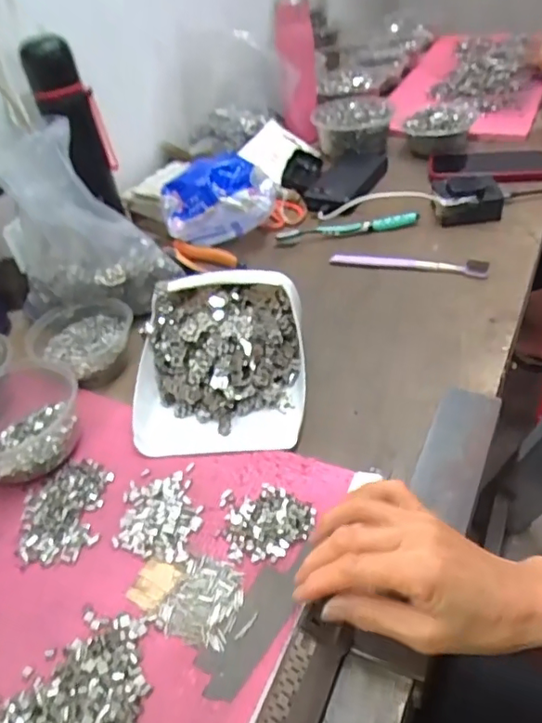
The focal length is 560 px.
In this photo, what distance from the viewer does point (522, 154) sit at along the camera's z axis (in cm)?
83.3

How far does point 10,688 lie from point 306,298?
1.458 feet

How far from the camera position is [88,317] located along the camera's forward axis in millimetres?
622

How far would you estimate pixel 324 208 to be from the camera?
30.59 inches

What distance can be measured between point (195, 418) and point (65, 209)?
0.251m

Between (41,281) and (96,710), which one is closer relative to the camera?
(96,710)

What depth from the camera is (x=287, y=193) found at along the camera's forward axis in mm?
812

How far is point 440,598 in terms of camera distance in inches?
12.02

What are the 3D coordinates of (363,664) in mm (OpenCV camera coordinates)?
(58, 190, 354)

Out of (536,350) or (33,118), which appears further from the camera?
(536,350)

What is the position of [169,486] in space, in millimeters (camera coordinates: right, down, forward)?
(-83, 101, 459)

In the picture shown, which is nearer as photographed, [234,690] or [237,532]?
[234,690]

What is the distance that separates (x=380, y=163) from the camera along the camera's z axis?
877 mm

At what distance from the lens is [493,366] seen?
53.1cm

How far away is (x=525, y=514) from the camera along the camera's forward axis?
1.061 meters

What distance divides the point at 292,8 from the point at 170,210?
1.274 feet

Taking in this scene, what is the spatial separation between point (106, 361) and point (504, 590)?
0.410 m

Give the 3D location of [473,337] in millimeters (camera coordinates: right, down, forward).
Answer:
(203, -24, 564)

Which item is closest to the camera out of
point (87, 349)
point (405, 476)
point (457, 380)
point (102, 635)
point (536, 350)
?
point (102, 635)

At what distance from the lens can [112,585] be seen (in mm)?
405

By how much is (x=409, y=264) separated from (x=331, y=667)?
0.451 metres

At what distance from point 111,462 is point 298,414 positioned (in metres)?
0.168

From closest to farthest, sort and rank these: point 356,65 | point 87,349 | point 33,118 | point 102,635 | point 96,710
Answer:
point 96,710 < point 102,635 < point 87,349 < point 33,118 < point 356,65
